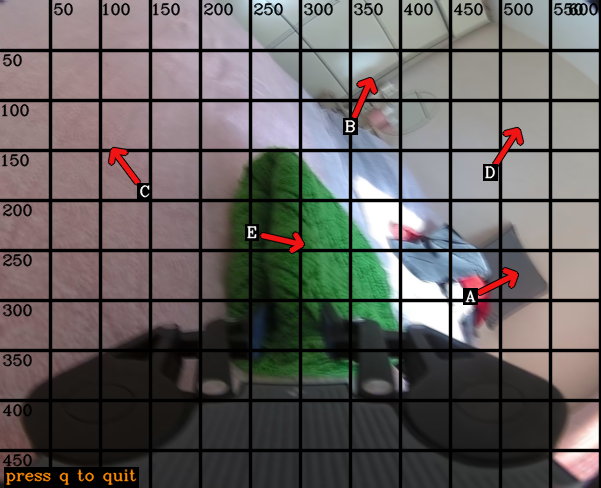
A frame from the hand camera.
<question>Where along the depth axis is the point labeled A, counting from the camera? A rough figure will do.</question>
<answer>42 inches.</answer>
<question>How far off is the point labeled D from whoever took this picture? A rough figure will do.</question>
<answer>51 inches.</answer>
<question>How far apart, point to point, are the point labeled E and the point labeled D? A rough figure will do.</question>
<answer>78 inches.</answer>
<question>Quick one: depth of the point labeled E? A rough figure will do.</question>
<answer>7 inches.</answer>
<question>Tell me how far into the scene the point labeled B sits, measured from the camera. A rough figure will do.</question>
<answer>88 inches.</answer>
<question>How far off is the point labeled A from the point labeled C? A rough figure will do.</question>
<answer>60 inches.</answer>
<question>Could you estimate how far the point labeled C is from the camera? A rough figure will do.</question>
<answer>7 inches.</answer>
